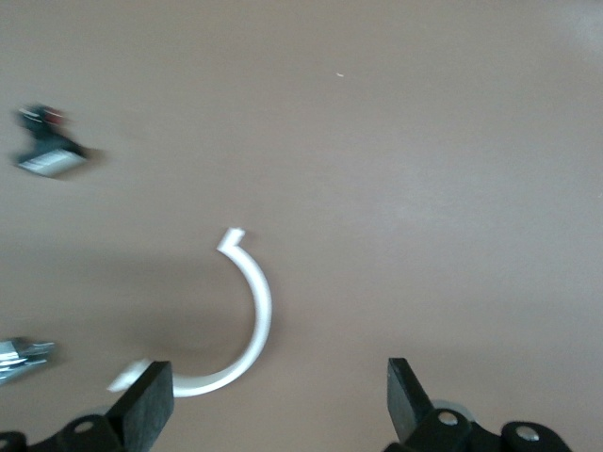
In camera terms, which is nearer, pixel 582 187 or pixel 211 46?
pixel 211 46

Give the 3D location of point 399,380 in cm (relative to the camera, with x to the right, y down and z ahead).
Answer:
(3.4, 5.3, 12.8)

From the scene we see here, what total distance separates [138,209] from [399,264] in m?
0.278

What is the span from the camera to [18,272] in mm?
362

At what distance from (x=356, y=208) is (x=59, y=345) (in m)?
0.334

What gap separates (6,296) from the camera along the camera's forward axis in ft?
1.186

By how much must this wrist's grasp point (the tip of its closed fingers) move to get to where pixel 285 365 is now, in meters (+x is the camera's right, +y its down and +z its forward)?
(-0.010, 0.081, 0.220)

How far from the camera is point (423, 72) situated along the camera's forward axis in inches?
15.35

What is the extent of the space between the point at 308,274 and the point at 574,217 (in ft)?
1.002

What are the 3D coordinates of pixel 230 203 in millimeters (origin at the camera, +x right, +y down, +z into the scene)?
(-76, -27, 377)

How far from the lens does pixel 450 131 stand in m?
0.393

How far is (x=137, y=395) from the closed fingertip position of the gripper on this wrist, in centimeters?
6.3

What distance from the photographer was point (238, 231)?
1.205ft

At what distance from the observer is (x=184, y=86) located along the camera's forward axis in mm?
371

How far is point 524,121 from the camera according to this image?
15.73 inches

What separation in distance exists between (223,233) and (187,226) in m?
0.037

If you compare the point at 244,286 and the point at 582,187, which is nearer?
the point at 244,286

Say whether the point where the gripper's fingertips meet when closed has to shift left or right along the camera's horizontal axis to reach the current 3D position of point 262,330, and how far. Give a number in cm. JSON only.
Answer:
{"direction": "left", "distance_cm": 3.2}

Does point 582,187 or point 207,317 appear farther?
point 582,187

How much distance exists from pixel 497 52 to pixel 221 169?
32.5 centimetres

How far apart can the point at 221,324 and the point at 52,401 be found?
0.612 ft

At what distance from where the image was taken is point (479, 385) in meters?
0.401

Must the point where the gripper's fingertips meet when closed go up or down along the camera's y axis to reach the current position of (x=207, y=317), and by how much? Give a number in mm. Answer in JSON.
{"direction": "down", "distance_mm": 29}

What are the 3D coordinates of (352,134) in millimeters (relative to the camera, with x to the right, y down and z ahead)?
(51, -101, 385)

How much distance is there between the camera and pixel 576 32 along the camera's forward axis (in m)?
0.402
